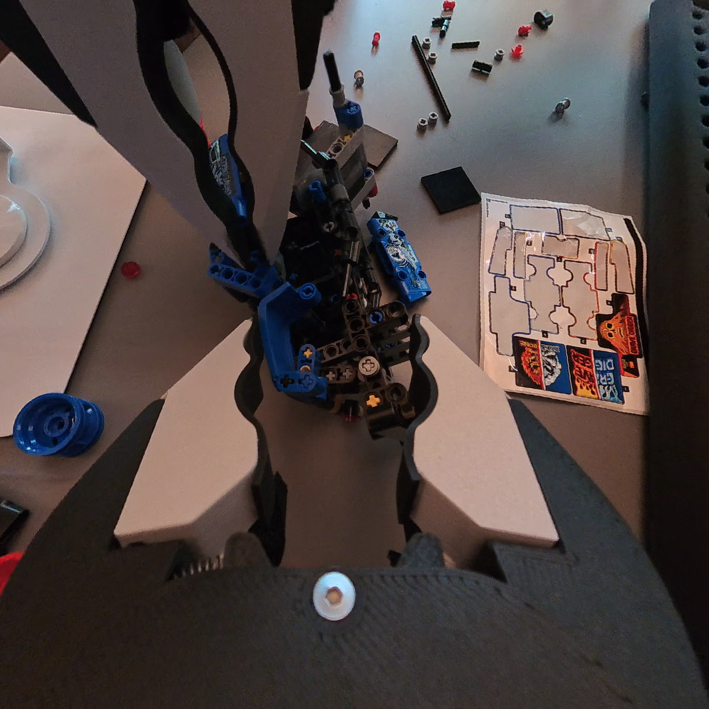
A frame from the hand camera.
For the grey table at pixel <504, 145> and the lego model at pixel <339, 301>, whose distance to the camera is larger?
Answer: grey table
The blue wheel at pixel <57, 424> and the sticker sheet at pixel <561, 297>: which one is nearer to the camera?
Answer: blue wheel
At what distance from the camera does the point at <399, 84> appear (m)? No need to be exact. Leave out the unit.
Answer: 0.28
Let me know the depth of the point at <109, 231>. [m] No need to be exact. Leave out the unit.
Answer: 0.21
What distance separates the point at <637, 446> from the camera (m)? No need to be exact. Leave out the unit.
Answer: 0.20
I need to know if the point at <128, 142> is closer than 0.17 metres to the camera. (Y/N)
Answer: Y
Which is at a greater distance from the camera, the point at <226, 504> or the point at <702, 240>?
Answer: point at <702, 240>
